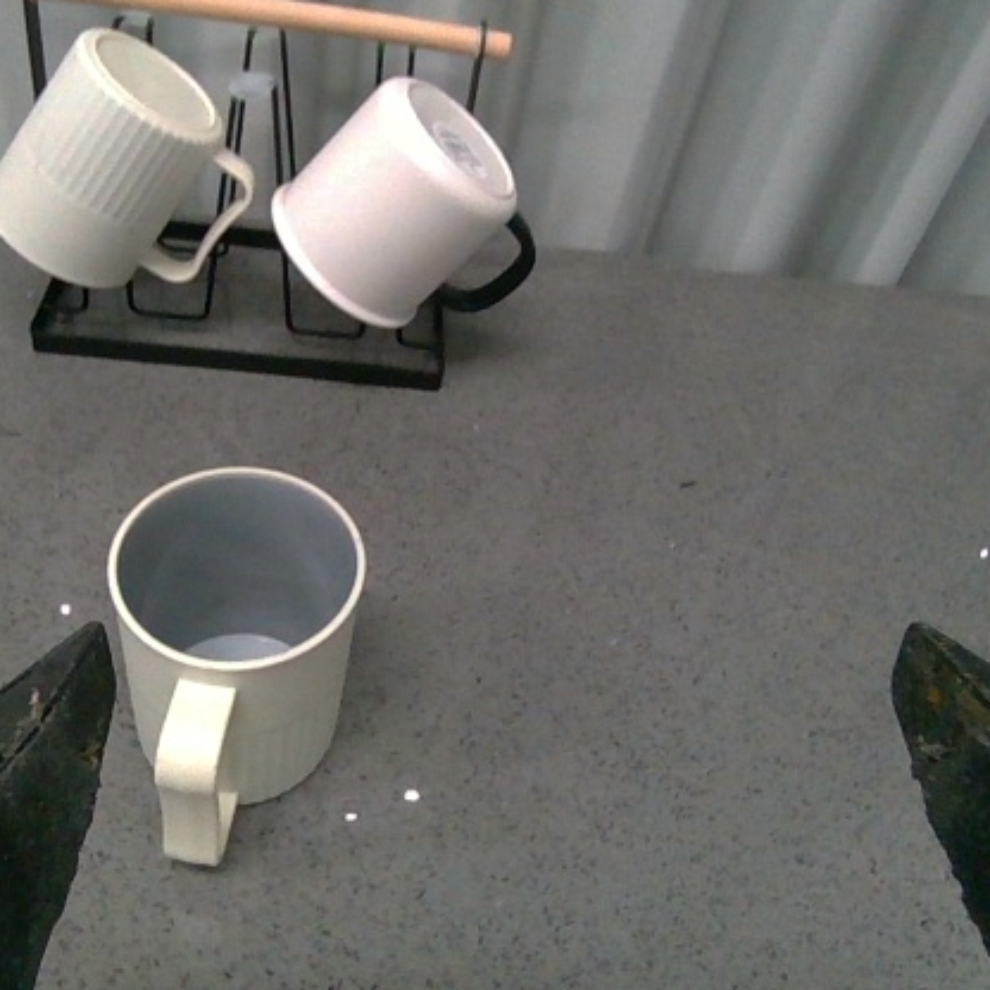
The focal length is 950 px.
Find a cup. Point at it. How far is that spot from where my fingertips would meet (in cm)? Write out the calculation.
Where the fingertips would meet: pixel (483, 648), depth ~ 10.0 cm
Cup: pixel (234, 572), depth ~ 36.5 cm
Ahead = object depth - fingertip depth = 36.5 - 10.0 = 26.5 cm
Right of the fingertips ~ -7.5 cm
Down from the fingertips ~ 3.0 cm
Total distance = sqrt(ahead**2 + right**2 + down**2) = sqrt(26.5**2 + (-7.5)**2 + 3.0**2) = 27.7 cm
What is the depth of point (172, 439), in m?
0.477
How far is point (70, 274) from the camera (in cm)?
45.8
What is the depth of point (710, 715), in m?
0.397
